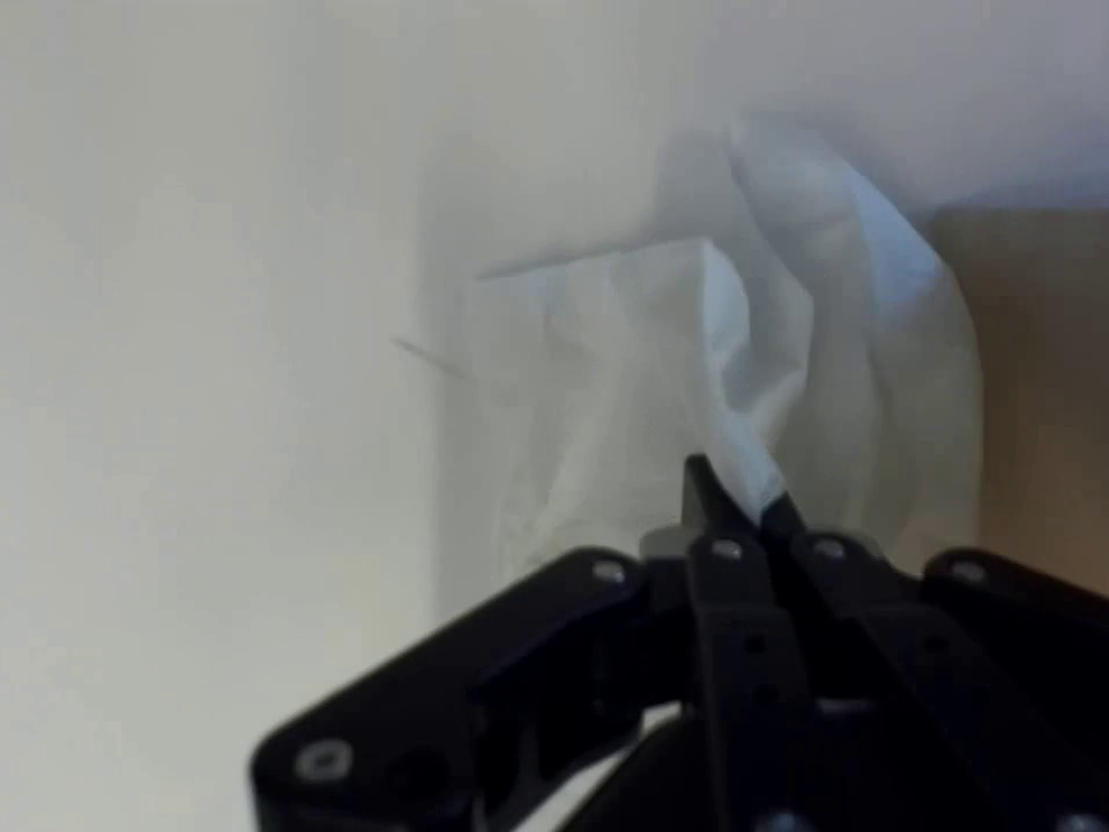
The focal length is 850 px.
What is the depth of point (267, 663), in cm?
21.0
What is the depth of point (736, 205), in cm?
19.3
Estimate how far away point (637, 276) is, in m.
0.174
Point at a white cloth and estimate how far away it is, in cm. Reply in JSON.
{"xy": [721, 377], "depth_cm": 16.2}
